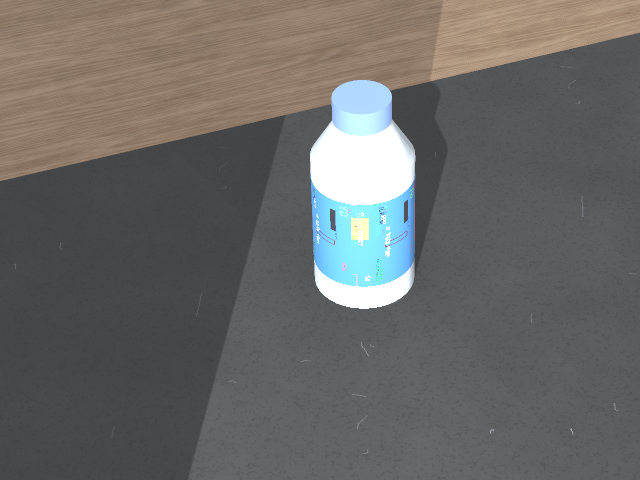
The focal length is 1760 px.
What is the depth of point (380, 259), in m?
0.904
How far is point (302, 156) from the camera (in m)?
1.029
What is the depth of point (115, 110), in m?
2.266
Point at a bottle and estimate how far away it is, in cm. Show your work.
Location: (363, 200)
Opposite edges: (362, 80), (362, 307)
Size in pixels = 307 - 80 = 227 px
Actual size ~ 12.3 cm
Depth = focal length * actual size / size in pixels = 1760 * 12.3 / 227 = 95.4 cm
